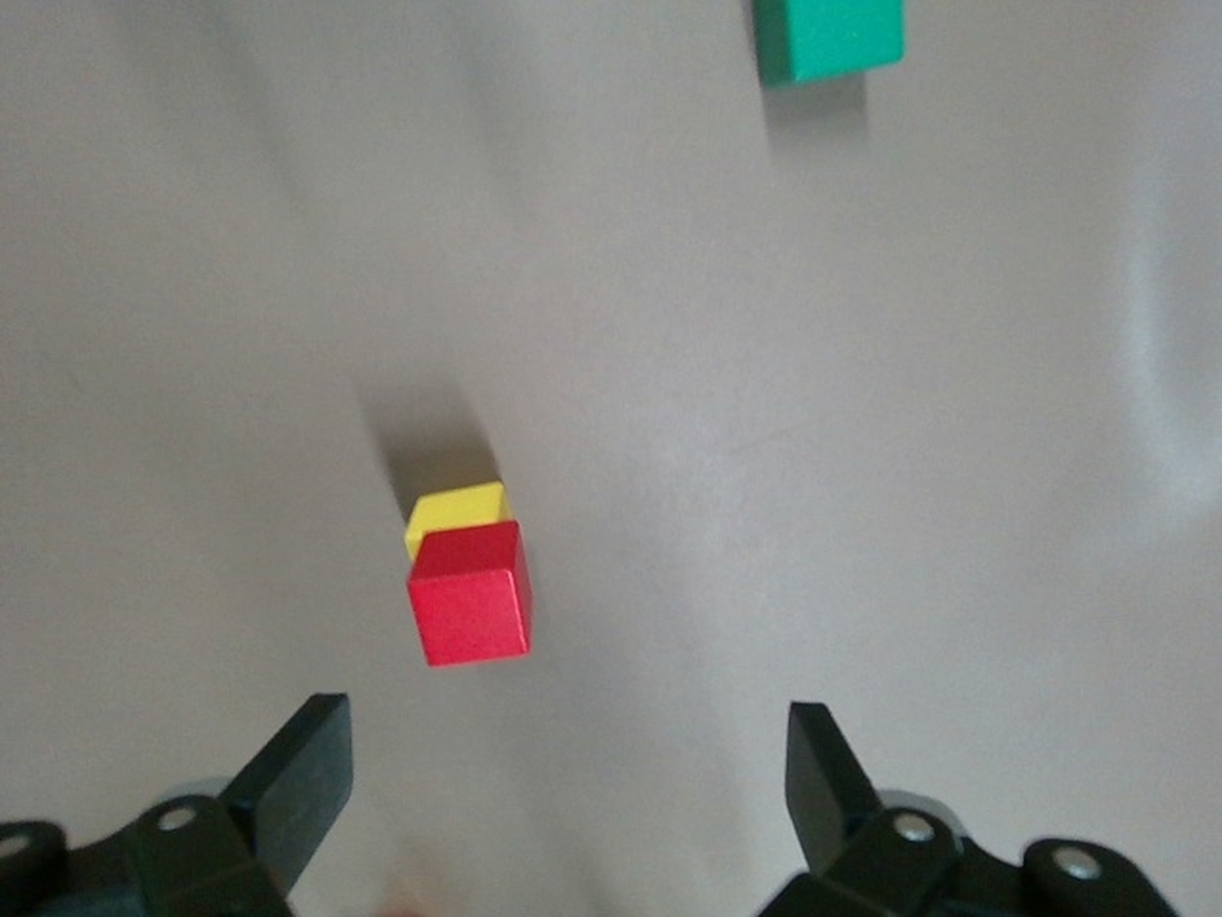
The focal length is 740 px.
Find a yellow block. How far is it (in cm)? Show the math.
Pixel: (455, 512)
Edge pixels: (405, 534), (505, 491)
Span in pixels = sqrt((505 - 405)^2 + (534 - 491)^2) = 109 px
Physical span: about 5.8 cm
Distance from the camera = focal length * physical span / span in pixels = 740 * 5.8 / 109 = 39.4 cm
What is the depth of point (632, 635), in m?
0.471
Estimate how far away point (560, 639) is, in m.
0.468
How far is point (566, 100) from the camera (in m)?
0.353
